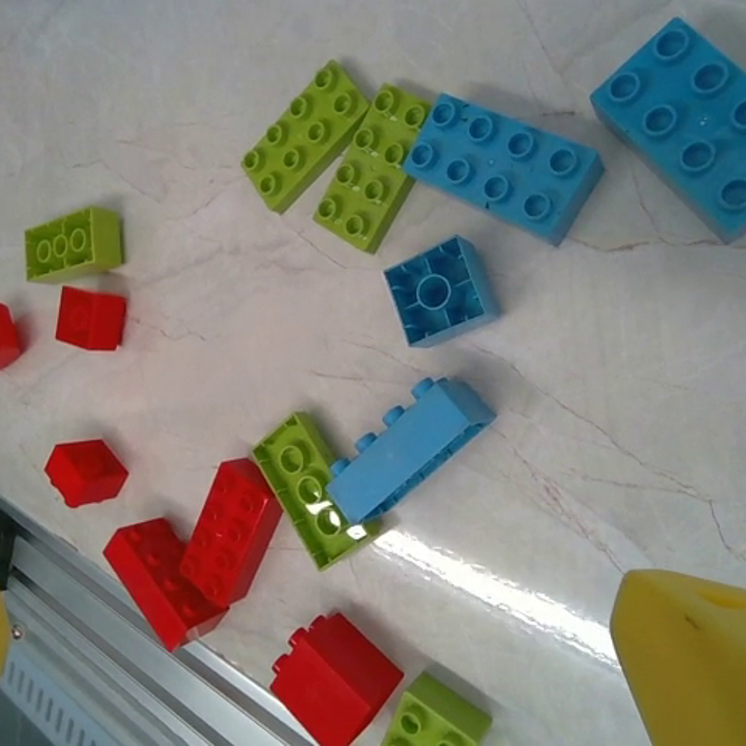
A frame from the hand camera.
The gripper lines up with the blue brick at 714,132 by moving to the right.
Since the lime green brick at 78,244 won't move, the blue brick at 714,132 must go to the left in the image to meet it.
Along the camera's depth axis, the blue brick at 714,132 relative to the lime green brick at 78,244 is closer.
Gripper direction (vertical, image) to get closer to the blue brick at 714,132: up.
